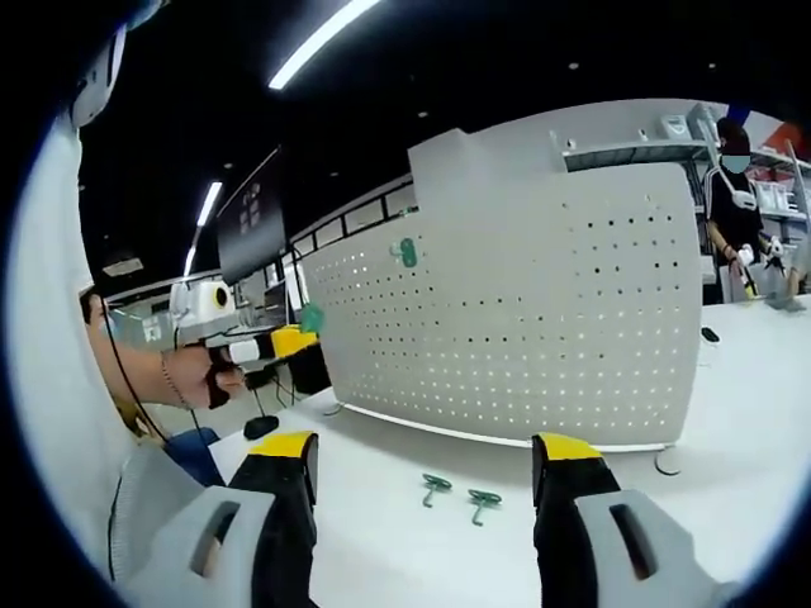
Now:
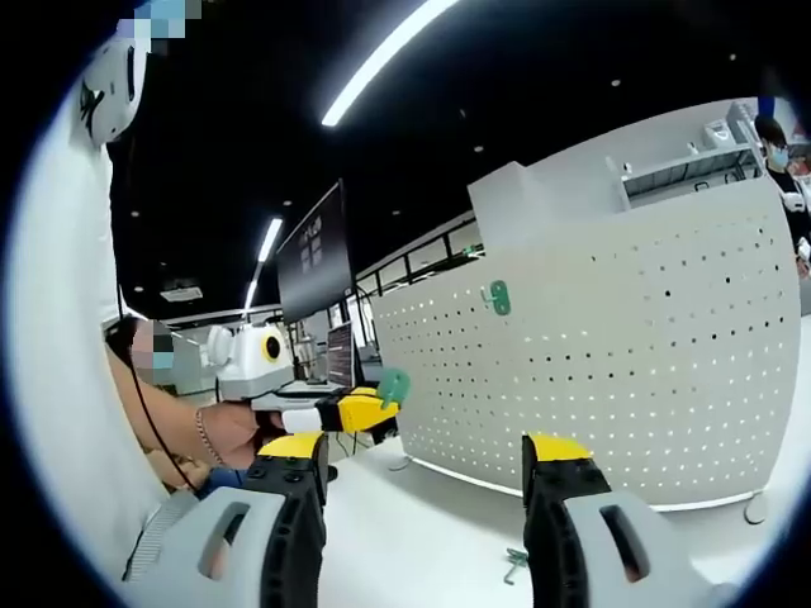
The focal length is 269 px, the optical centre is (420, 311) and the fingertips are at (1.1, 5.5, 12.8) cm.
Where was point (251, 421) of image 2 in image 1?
[206, 357]
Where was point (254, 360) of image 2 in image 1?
[207, 307]
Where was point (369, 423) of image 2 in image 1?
[295, 348]
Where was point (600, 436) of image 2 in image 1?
[515, 374]
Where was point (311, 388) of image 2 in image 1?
[251, 329]
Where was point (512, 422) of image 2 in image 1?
[431, 364]
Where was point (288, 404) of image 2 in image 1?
[234, 339]
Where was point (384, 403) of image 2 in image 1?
[303, 329]
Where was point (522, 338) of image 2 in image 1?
[442, 291]
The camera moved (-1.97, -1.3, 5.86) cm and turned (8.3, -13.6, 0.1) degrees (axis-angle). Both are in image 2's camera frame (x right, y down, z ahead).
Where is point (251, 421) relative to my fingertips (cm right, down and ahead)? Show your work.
In image 1: (206, 357)
Lens distortion: too large to triangulate
Depth: about 19.3 cm
Right of the camera: about -15.3 cm
Down from the camera: about 9.9 cm
Offset = (right, down, depth) - fingertips = (-15.3, 9.9, 19.3) - (1.1, 5.5, 12.8) = (-16.4, 4.4, 6.5) cm
If I closed now, would that point be between the fingertips? no
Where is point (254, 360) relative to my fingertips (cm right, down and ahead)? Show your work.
In image 1: (207, 307)
Lens distortion: too large to triangulate
Depth: about 20.7 cm
Right of the camera: about -15.1 cm
Down from the camera: about 4.4 cm
Offset = (right, down, depth) - fingertips = (-15.1, 4.4, 20.7) - (1.1, 5.5, 12.8) = (-16.2, -1.1, 7.9) cm
If I closed now, would that point be between the fingertips? no
